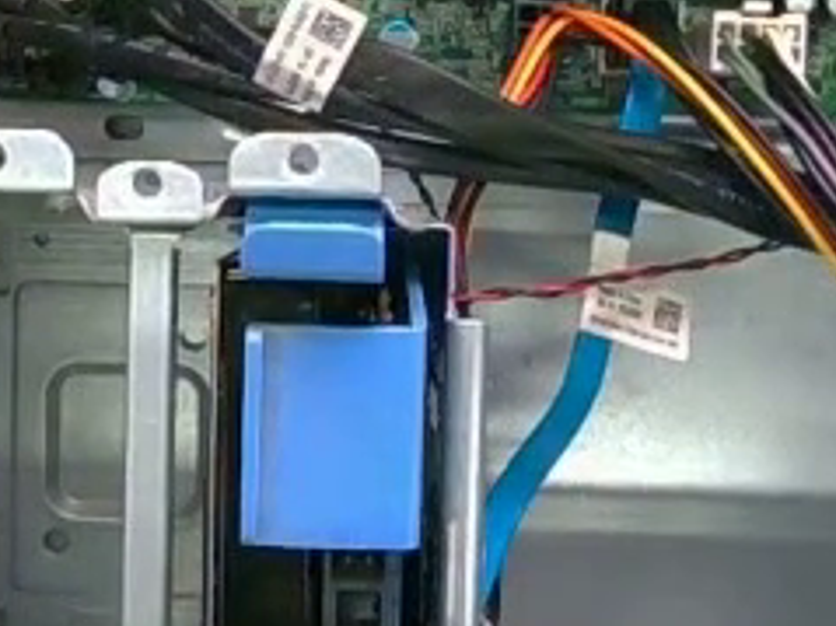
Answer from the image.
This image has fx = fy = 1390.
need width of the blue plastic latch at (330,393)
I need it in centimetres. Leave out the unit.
2.1
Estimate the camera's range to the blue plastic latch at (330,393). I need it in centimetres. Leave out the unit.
16.1
